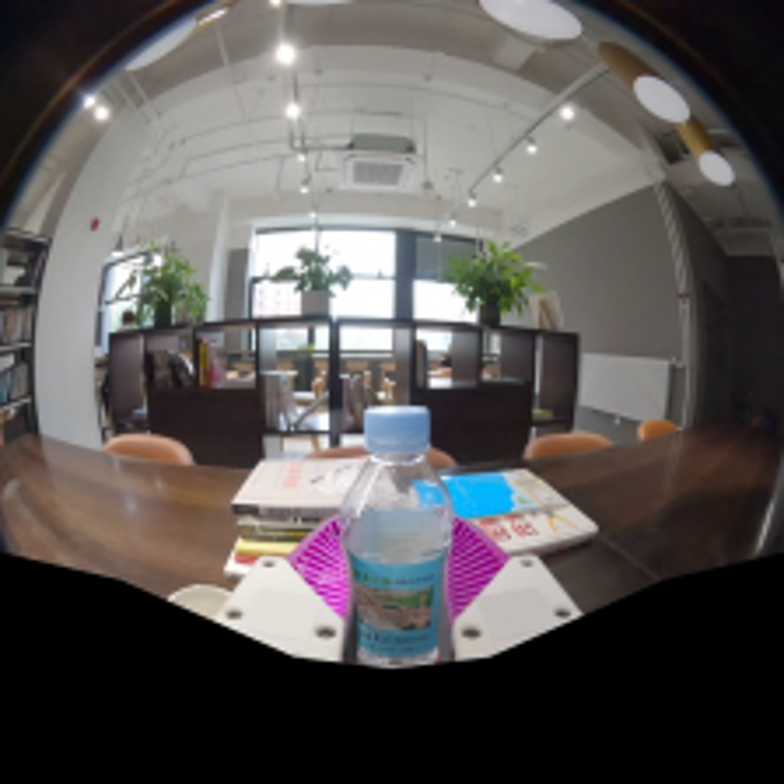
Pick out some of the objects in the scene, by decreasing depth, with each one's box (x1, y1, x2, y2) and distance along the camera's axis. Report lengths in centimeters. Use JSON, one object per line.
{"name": "white whiteboard", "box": [578, 354, 672, 420], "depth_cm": 283.1}
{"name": "ceiling air conditioner", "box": [343, 133, 416, 192], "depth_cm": 263.3}
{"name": "dark wooden shelf", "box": [108, 315, 578, 466], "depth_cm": 161.1}
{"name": "green potted plant", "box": [448, 242, 542, 326], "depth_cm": 160.3}
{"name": "green potted plant", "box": [273, 248, 354, 315], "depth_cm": 157.5}
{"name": "green potted plant", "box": [112, 242, 210, 326], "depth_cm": 125.5}
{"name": "orange chair", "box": [525, 430, 612, 458], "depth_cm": 84.3}
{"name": "orange chair", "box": [102, 434, 196, 466], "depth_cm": 67.2}
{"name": "book", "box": [444, 469, 598, 553], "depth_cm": 44.8}
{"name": "book", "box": [231, 458, 368, 522], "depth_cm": 43.3}
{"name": "book", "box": [238, 518, 315, 542], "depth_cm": 34.3}
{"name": "book", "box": [224, 546, 294, 578], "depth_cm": 30.7}

